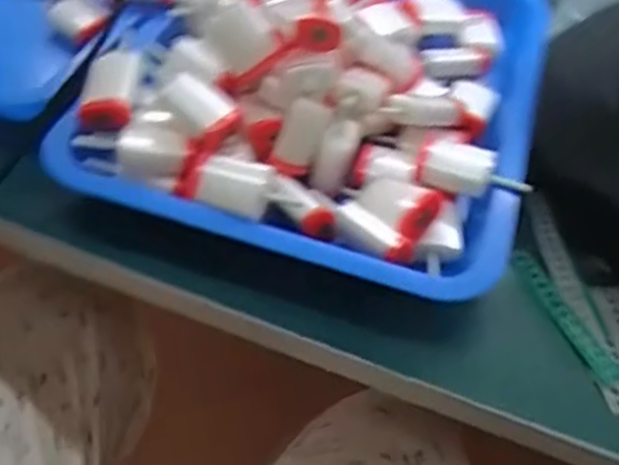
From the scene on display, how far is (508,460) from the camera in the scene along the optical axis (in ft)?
3.058

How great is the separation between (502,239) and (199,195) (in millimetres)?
169

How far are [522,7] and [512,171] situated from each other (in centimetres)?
18.4

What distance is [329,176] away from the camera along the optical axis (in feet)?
1.452

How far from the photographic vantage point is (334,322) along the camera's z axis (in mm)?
415

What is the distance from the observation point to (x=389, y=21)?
554 millimetres

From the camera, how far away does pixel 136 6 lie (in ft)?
1.673

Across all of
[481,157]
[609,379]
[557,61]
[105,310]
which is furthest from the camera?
[105,310]

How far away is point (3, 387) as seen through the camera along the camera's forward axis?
0.501 m

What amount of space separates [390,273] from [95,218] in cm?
16.7

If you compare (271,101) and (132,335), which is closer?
(271,101)

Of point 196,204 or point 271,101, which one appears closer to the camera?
point 196,204

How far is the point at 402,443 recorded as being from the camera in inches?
17.93

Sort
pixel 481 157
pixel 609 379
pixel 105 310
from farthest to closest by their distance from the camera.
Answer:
pixel 105 310 → pixel 481 157 → pixel 609 379

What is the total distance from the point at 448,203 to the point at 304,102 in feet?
0.340

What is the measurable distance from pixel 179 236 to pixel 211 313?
0.045 m

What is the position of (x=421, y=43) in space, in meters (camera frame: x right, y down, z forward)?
(0.082, -0.139, 0.541)

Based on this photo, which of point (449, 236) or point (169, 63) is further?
point (169, 63)

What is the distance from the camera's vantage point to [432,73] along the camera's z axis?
534 millimetres

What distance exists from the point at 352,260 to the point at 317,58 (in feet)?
0.429

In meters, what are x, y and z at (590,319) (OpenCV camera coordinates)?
(0.156, 0.048, 0.410)

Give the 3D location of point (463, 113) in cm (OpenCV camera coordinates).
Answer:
(9.9, -7.7, 47.4)

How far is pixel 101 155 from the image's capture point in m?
0.424
